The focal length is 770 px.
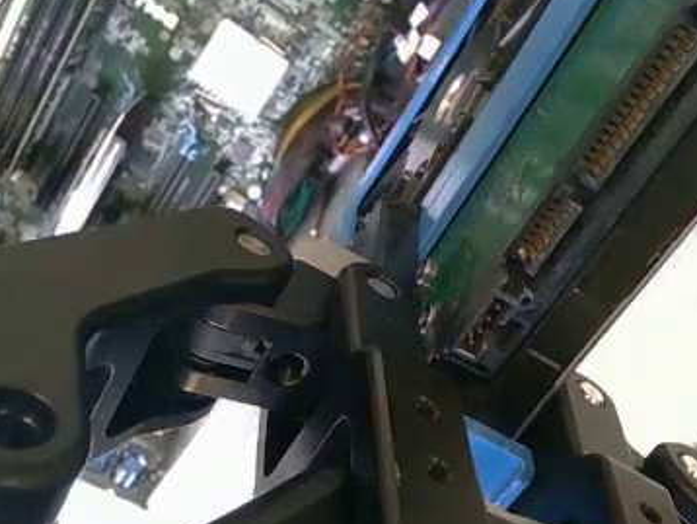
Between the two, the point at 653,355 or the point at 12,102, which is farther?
the point at 653,355

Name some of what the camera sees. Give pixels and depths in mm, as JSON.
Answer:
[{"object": "underside", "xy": [585, 127], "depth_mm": 113}]

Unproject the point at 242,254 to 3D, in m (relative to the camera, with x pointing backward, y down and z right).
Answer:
(-0.107, -0.001, -0.014)

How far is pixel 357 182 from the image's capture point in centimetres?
43.9

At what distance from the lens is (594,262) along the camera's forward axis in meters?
0.113

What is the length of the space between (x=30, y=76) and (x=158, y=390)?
44.4cm

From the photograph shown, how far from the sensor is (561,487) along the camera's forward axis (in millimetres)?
105

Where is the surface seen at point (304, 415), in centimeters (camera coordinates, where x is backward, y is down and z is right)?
(-11.3, 2.2, -0.6)

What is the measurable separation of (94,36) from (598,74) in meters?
0.424

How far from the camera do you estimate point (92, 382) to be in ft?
0.315

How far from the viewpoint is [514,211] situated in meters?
0.123

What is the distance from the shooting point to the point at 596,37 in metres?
0.122

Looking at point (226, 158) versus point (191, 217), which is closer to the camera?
point (191, 217)

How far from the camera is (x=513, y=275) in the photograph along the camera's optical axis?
118mm

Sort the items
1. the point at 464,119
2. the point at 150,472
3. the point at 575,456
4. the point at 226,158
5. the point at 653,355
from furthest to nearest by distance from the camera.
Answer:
1. the point at 653,355
2. the point at 226,158
3. the point at 150,472
4. the point at 464,119
5. the point at 575,456

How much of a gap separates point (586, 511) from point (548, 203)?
0.045 metres

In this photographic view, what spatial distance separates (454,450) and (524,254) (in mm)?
41

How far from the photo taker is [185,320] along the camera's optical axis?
10.2 centimetres
